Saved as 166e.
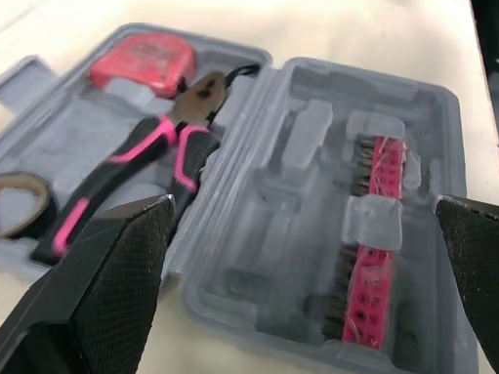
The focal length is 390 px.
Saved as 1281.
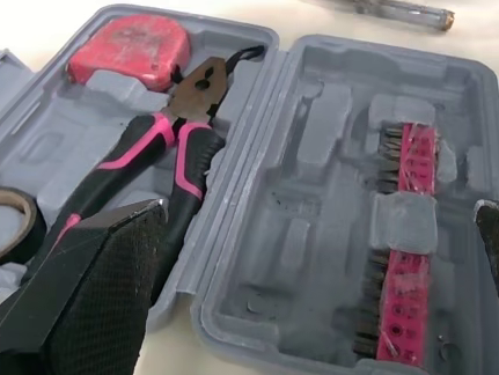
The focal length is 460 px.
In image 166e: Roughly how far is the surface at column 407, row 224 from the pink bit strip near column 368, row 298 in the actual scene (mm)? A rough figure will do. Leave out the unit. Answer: 53
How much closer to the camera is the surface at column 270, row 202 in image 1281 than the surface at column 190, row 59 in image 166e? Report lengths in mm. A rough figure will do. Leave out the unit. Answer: 57
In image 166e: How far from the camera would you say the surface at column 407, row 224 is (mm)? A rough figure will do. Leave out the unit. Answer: 194
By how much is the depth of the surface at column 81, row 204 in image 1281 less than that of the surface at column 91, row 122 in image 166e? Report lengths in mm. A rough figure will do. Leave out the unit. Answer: 33
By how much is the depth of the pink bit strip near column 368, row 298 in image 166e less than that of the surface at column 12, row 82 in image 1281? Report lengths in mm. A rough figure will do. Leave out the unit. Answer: 83
